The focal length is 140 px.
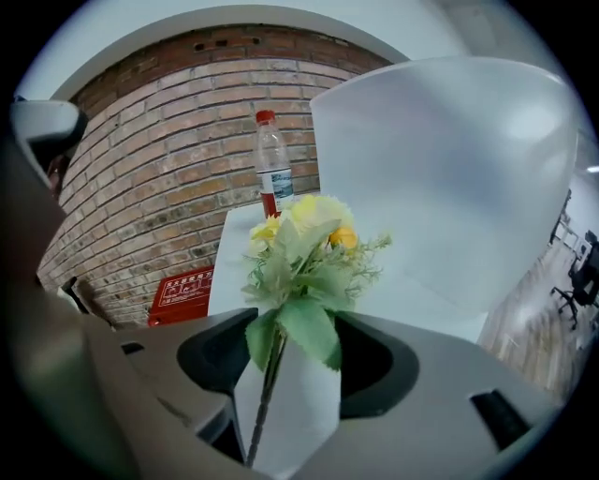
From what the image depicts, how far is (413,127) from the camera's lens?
0.09 meters

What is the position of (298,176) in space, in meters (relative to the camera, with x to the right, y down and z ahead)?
(-0.006, -0.230, 0.498)

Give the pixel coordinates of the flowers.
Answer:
(309, 233)

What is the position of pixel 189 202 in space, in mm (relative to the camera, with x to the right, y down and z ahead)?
(-372, -124, 399)

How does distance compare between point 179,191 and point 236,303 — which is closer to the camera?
point 236,303

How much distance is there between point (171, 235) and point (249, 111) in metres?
0.51

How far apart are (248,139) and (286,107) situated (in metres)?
0.17

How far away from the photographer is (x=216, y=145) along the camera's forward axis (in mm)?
358

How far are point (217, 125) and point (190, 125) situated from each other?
0.09 metres

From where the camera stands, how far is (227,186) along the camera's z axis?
0.43 meters

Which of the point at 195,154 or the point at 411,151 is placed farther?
the point at 195,154

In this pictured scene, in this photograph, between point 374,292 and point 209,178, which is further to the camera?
point 209,178

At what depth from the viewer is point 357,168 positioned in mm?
169

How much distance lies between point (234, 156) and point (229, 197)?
0.451 feet

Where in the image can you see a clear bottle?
[273, 164]

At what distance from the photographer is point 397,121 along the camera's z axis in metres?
0.10

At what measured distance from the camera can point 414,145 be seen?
0.315 feet

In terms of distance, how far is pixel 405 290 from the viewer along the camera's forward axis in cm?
14.2

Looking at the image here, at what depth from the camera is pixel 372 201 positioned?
6.77 inches
